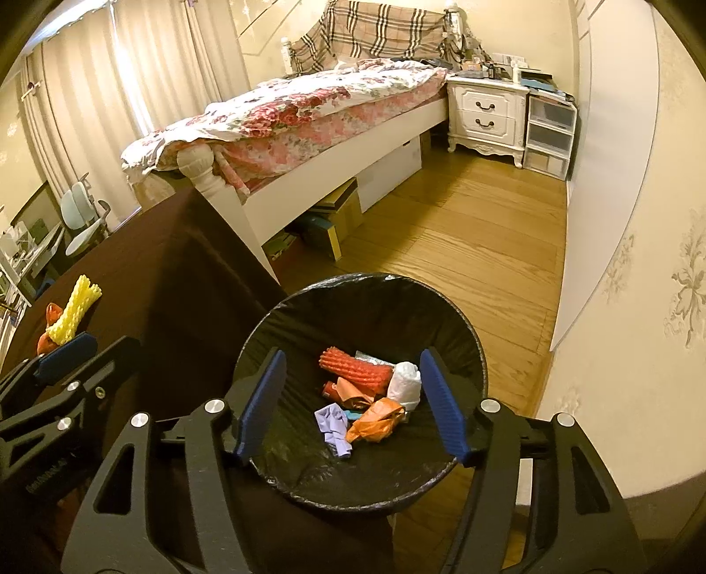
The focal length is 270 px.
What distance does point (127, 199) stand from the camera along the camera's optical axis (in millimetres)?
1950

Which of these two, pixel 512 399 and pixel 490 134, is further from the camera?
pixel 490 134

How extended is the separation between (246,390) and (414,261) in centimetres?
97.0

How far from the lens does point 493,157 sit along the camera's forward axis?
1546 millimetres

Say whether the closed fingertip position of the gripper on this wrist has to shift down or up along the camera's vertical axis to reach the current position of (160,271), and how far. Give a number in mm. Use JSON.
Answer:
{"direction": "up", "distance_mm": 50}

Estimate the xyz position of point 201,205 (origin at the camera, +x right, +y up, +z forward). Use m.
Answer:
(-0.230, 0.120, 0.352)

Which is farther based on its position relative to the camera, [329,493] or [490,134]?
[490,134]

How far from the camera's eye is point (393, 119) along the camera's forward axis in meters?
1.093

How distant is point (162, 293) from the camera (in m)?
0.199

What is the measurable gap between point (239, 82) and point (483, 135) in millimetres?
2759

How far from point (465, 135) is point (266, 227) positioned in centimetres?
147.3

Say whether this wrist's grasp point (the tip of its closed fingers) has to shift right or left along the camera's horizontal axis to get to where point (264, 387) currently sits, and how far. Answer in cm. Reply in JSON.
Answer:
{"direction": "left", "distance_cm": 3.2}

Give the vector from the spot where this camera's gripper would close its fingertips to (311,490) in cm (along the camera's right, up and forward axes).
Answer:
(-3.9, -15.0, 6.4)

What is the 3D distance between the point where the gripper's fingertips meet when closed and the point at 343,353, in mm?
229

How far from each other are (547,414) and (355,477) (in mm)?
449

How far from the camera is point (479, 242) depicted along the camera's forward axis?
3.362 feet

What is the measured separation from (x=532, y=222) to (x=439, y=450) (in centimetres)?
122.8

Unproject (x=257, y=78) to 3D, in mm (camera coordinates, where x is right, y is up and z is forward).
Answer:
(-1184, 2517, 2461)

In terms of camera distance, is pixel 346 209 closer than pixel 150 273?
No

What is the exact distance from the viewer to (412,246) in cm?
106.4

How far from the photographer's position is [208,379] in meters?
0.227

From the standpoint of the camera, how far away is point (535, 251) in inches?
36.79

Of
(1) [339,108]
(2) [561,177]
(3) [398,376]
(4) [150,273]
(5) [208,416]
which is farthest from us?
(2) [561,177]

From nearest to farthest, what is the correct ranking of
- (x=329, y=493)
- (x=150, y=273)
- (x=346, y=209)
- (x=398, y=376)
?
(x=329, y=493), (x=150, y=273), (x=398, y=376), (x=346, y=209)

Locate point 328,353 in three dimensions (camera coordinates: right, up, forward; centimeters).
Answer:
(-3.4, -8.9, 34.6)

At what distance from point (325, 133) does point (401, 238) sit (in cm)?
52.2

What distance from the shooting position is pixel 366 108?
3.024 ft
